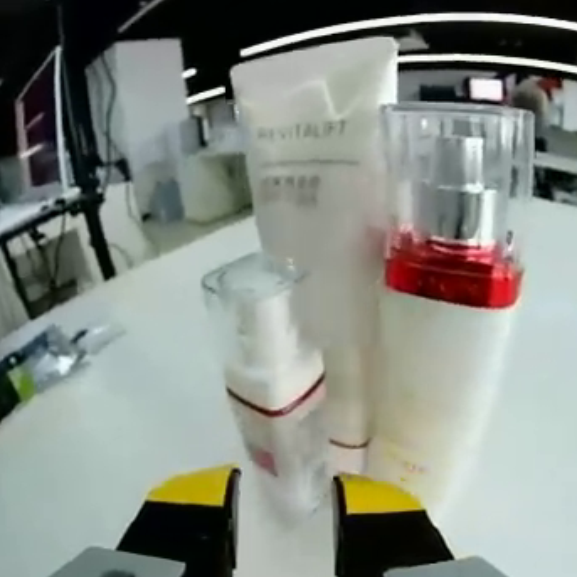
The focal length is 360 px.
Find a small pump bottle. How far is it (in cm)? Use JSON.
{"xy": [275, 394], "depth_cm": 10.7}
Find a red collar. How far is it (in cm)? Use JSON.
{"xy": [455, 276], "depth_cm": 8.0}
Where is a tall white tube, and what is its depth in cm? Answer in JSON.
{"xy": [310, 209], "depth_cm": 10.7}
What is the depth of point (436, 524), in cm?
13.5
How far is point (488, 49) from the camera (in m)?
2.922
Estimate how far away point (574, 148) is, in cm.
225.4
